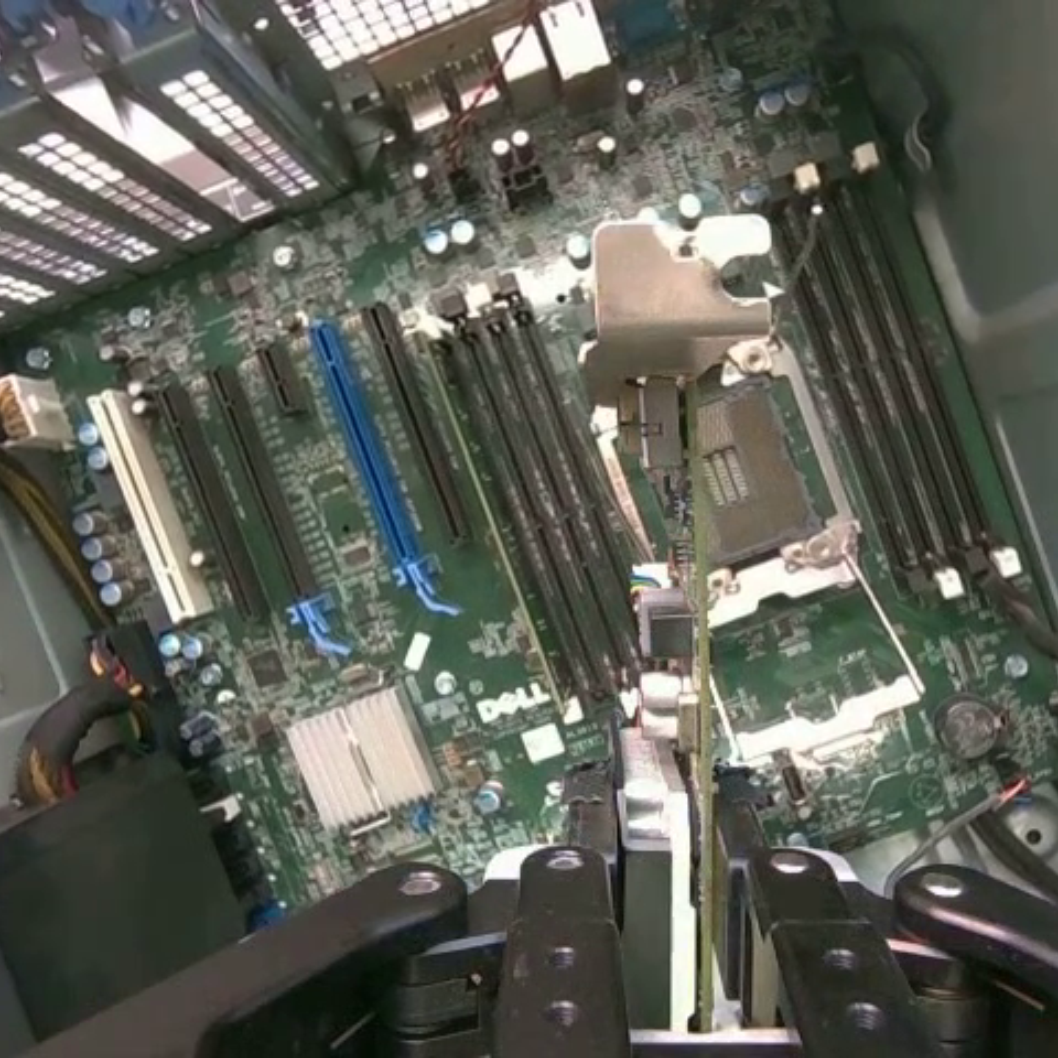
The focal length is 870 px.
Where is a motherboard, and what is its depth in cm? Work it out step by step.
Location: (375, 519)
Opposite edges: (152, 634), (964, 374)
Size in the image = sqrt((964 - 152)**2 + (634 - 374)**2) = 853 px
Actual size ~ 30.8 cm
Depth = focal length * actual size / size in the image = 870 * 30.8 / 853 = 31.4 cm
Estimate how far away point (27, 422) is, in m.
0.296
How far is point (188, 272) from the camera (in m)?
0.314
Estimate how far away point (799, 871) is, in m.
0.112
